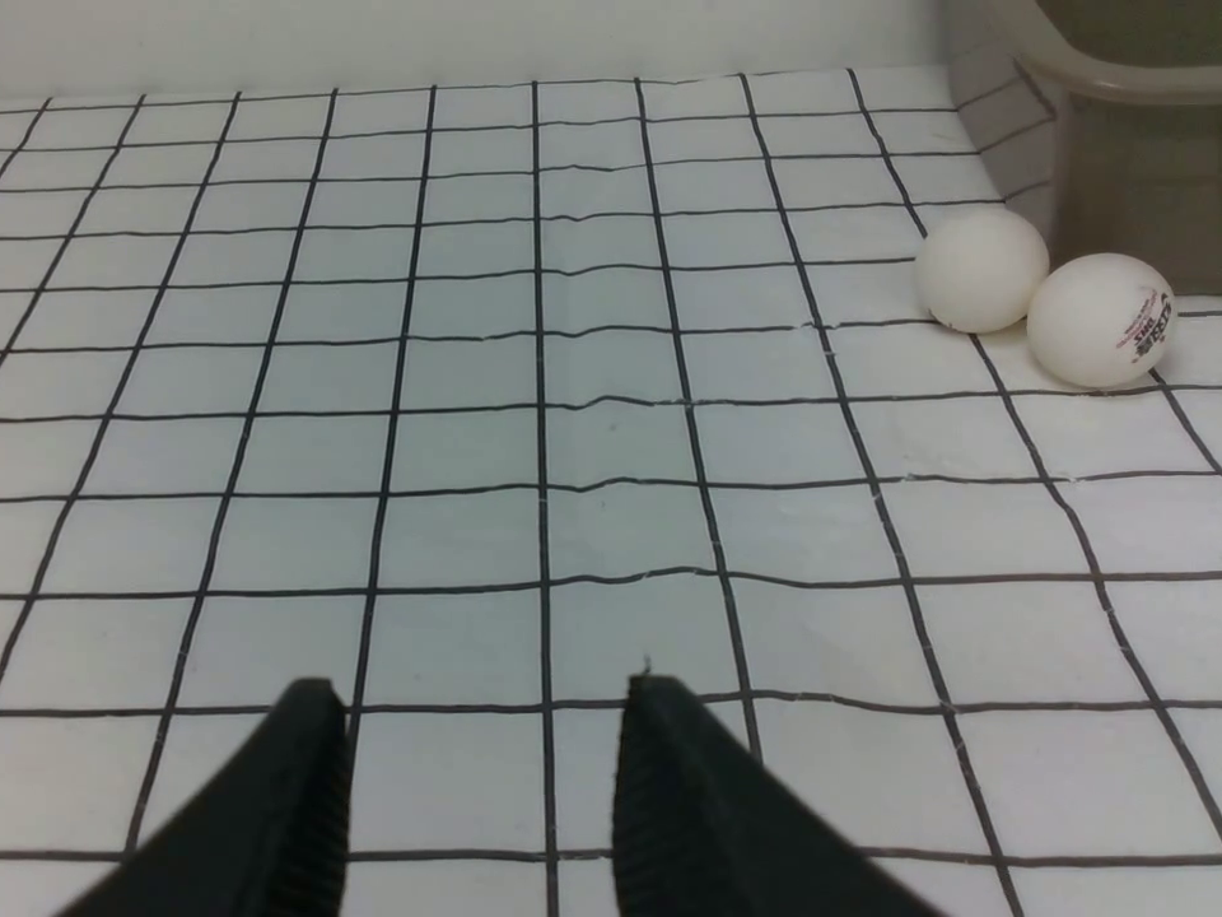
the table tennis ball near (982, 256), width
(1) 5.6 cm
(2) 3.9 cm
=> (2)
